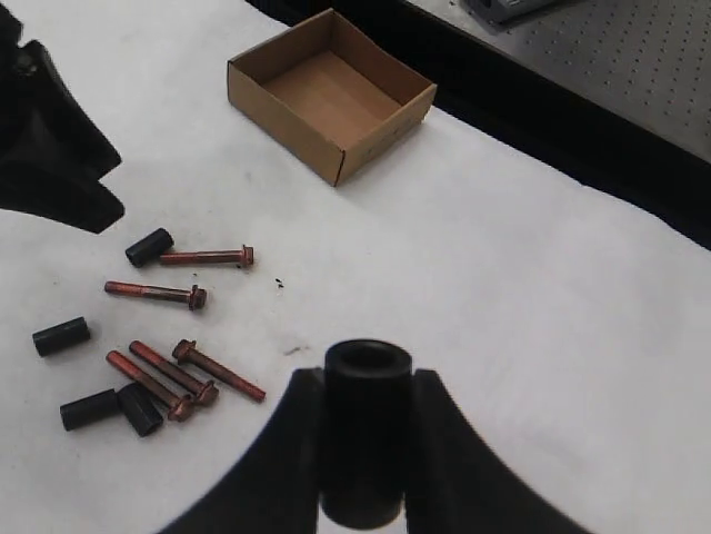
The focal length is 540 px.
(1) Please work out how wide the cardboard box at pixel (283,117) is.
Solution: 16.0 cm
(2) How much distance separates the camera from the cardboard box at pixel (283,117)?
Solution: 49.6 cm
